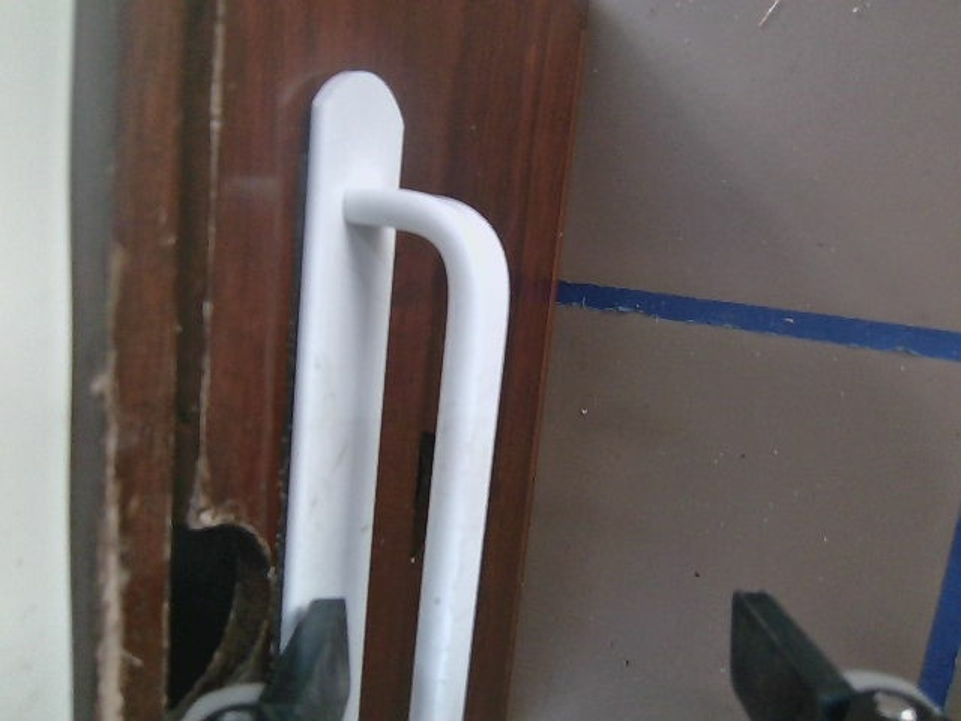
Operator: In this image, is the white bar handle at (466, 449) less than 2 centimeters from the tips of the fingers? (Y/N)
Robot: N
